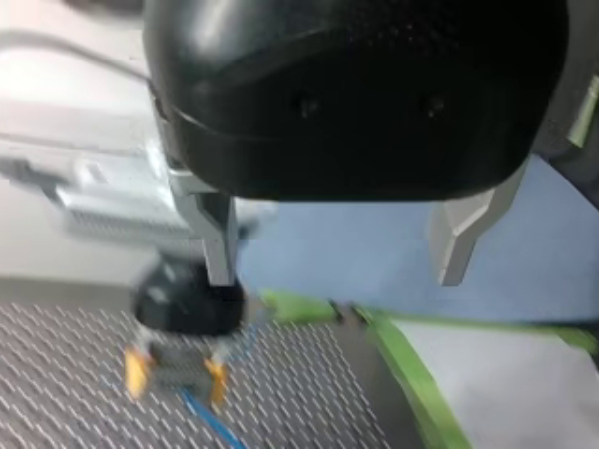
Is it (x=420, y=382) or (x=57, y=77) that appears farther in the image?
(x=57, y=77)

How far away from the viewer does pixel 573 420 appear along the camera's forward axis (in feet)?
1.910

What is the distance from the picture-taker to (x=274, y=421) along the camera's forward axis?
1.529ft

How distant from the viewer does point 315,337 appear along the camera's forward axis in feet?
1.998

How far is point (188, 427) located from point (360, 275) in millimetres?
385

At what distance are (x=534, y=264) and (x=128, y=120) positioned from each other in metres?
0.765

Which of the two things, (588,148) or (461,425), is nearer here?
(461,425)

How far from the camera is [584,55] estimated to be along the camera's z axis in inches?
41.39

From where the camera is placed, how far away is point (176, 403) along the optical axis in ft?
1.518

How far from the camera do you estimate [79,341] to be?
1.695 ft

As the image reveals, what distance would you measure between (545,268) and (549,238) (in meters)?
0.080

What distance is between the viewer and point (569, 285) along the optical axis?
0.840 meters

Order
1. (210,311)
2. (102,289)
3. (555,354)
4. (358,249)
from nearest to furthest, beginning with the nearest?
(210,311)
(102,289)
(555,354)
(358,249)

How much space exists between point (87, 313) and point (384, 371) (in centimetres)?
30.4

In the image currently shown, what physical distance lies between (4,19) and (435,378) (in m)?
0.927

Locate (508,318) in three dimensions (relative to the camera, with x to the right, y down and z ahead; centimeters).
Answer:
(28.1, 12.7, 76.7)

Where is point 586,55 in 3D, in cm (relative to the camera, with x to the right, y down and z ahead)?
(51.9, -30.6, 104.9)

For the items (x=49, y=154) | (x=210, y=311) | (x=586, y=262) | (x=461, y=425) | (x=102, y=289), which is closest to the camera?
(x=210, y=311)

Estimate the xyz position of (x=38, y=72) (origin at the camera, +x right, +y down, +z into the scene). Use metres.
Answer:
(-0.466, -0.272, 1.024)

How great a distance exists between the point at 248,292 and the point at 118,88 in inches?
23.93

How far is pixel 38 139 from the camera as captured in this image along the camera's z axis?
102.7cm

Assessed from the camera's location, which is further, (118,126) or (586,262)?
(118,126)

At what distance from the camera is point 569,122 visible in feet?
3.621
